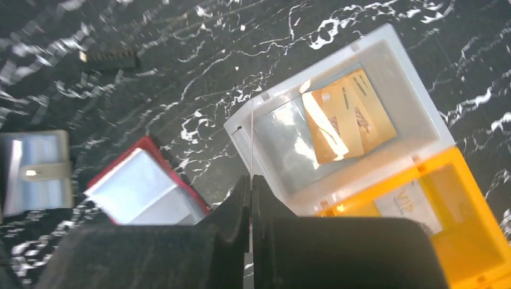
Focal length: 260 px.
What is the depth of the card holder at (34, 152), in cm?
32.8
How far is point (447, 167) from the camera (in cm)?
23.6
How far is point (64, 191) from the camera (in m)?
0.340
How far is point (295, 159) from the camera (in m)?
0.313
